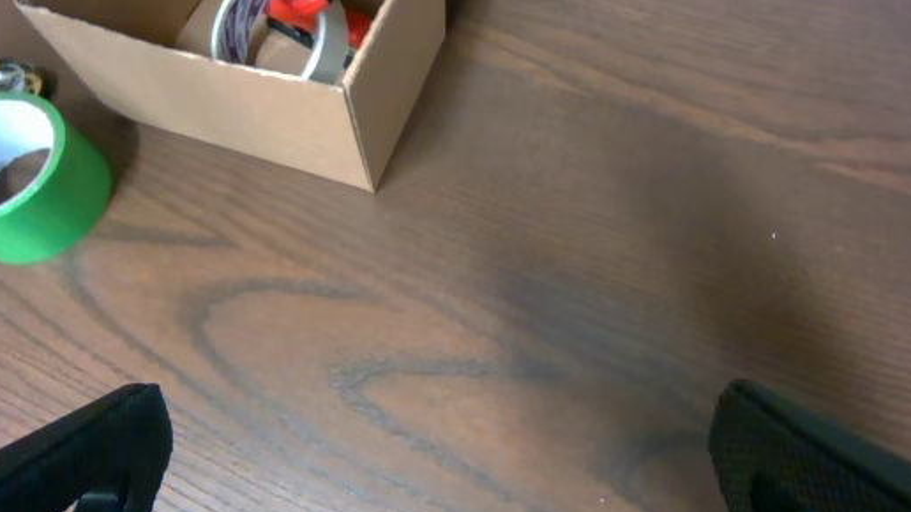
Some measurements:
> Which side, left or right, should the arm veer to avoid clipping the green tape roll located at (7, 124)?
a. right
b. left
a. right
> If this photo were placed immediately to the left of another photo, would the green tape roll located at (7, 124) be closer to the join than to this photo's outer edge?
a. yes
b. no
b. no
> If I flick the box located at (110, 4) sideways toward whichever left-or-right border of the image is closest, does it go left or right?
a. left
b. right
a. left
> The box located at (110, 4) should sit in the middle of the final image. Adding canvas is not allowed, only trimming: which side, left or right?
a. right
b. left
a. right
